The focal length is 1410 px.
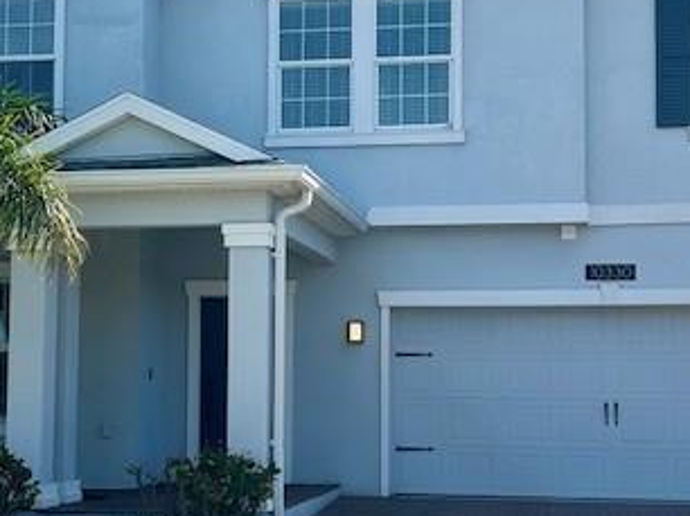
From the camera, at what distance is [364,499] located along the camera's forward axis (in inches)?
629

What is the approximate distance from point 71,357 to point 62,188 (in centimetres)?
212

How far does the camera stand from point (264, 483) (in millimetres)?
12035

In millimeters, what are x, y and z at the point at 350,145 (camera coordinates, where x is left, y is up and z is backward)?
(-63, 1286, -16052)

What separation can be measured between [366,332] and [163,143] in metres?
4.01

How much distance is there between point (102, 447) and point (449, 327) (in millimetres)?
4174

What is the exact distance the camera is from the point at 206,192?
12.9 meters

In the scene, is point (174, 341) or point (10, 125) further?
point (174, 341)

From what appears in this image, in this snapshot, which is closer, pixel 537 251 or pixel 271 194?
pixel 271 194

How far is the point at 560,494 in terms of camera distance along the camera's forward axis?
1589cm

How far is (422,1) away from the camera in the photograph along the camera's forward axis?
53.3ft

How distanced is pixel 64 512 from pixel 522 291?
19.0ft

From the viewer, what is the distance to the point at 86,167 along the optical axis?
13225 millimetres

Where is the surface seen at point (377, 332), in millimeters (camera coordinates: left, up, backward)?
(-376, -859, -16259)

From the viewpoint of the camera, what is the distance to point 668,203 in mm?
15841

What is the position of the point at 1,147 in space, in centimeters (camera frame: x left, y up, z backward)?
(293, 94, -1194)

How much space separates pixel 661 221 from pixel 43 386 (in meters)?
7.11

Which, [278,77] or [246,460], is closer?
[246,460]

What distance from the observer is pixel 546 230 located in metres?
16.0

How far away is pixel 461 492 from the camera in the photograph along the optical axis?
16039 mm

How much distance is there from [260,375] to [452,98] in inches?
191
